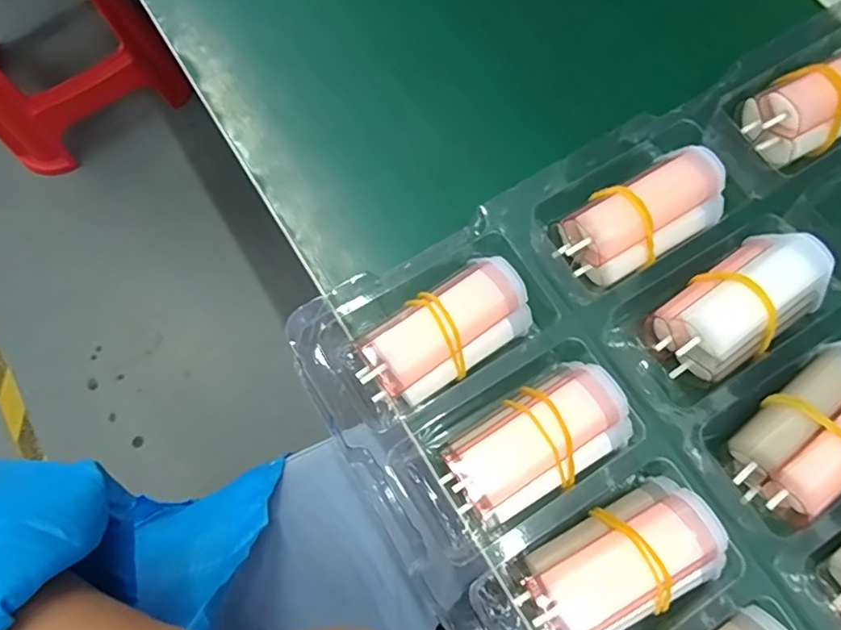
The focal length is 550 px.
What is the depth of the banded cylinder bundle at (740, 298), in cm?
21.3
